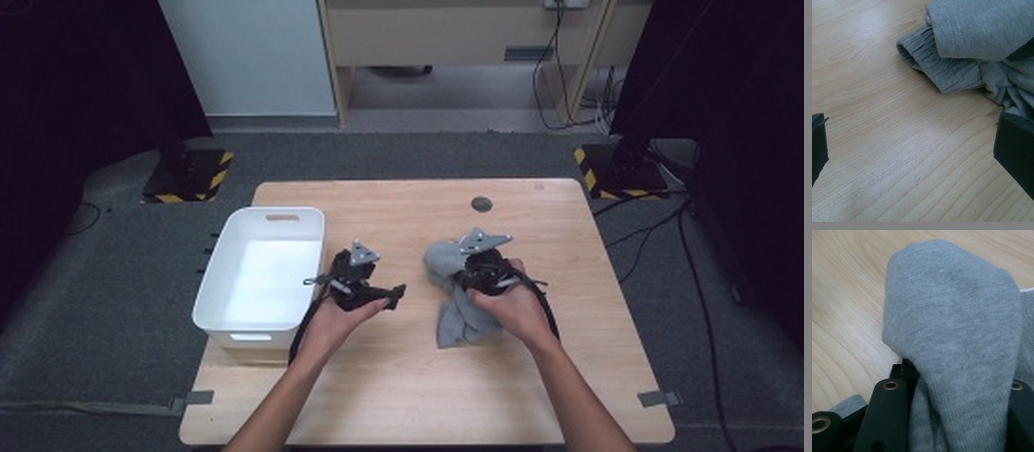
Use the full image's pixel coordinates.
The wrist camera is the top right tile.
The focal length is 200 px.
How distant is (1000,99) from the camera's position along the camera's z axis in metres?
0.215

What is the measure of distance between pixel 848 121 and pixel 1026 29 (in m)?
0.158

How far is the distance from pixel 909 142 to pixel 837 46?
14.4 cm

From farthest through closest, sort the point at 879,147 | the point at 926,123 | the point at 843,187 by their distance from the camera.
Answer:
the point at 926,123, the point at 879,147, the point at 843,187

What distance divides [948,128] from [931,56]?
0.072 metres

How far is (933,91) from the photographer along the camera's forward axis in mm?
213

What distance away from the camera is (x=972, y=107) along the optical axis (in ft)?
0.694

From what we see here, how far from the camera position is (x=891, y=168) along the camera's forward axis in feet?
0.527

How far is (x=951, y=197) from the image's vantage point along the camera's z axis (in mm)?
159

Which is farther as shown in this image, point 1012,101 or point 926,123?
point 1012,101

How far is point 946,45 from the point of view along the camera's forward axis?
16.4 centimetres

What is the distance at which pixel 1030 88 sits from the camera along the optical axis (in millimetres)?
195

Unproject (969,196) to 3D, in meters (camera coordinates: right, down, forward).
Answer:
(0.035, 0.066, 0.163)

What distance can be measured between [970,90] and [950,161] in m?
0.086

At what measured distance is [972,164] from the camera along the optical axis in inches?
7.00

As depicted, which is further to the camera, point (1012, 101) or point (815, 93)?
point (1012, 101)

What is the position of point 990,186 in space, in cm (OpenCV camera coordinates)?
(5.2, 6.0, 17.1)
